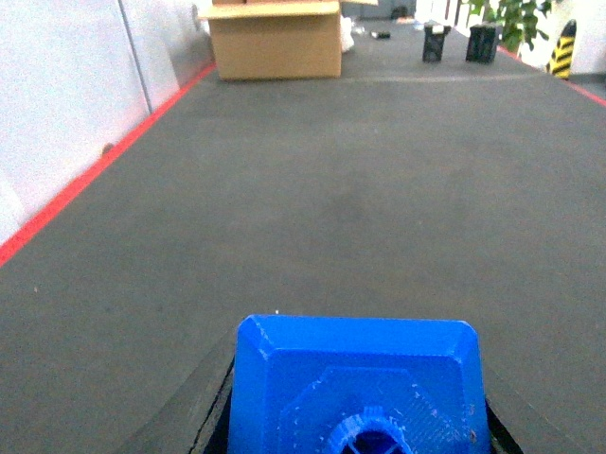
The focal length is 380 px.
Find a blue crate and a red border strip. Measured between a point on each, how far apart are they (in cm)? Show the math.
Blue crate: at (325, 385), depth ≈ 6.5 cm
Red border strip: at (13, 245), depth ≈ 61.7 cm
Offset across the image ≈ 48.8 cm
Depth offset = 61.7 − 6.5 = 55.2 cm
Straight-line distance = √(offset across the image² + depth offset²) = √(48.8² + 55.2²) = 73.7 cm
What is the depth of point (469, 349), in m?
0.069
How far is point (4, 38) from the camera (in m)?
0.636
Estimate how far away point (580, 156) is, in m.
0.801
